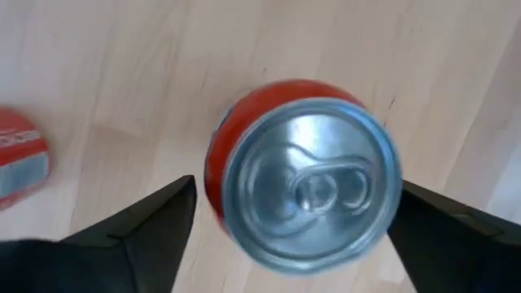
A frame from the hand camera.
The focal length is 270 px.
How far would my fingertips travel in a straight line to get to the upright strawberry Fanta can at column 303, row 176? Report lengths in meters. Approx. 0.034 meters.
